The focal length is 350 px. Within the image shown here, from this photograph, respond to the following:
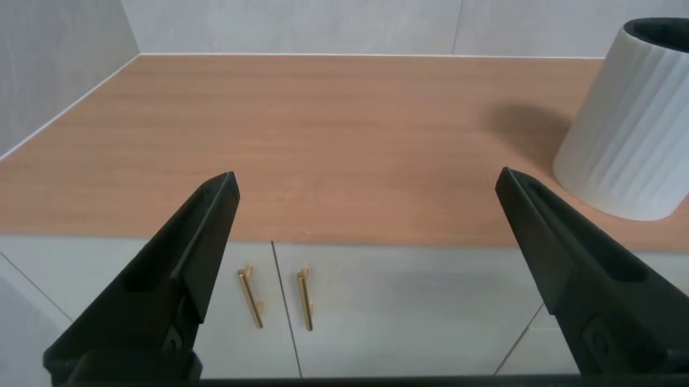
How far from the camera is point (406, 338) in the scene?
650mm

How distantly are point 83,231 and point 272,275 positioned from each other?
246 mm

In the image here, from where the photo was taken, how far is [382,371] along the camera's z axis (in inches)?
30.16

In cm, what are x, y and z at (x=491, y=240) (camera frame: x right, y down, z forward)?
(17.7, 5.1, 42.4)

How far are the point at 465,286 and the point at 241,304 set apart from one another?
0.358 metres

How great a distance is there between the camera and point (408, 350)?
69.5cm

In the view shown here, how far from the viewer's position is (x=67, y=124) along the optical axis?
0.618m

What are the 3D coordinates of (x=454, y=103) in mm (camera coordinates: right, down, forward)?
(219, -189, 699)

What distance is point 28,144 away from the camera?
1.869 feet

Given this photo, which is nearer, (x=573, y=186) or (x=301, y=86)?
(x=573, y=186)

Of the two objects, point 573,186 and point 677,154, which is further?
point 573,186

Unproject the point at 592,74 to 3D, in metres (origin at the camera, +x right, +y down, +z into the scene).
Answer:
(0.583, -0.291, 0.816)

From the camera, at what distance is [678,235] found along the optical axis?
432 millimetres

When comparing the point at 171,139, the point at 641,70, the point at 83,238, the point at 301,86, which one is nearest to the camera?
the point at 641,70

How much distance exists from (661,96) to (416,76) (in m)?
0.503

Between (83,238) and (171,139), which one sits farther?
(171,139)

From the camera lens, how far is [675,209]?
0.468 m

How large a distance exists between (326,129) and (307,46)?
1.267 feet

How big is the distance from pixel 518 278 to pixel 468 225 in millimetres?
137

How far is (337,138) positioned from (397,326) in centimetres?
34.4

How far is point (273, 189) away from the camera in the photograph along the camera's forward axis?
1.581ft

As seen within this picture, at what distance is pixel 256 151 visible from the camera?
55.7 centimetres

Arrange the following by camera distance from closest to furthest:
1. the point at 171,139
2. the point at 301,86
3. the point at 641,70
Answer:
the point at 641,70 → the point at 171,139 → the point at 301,86
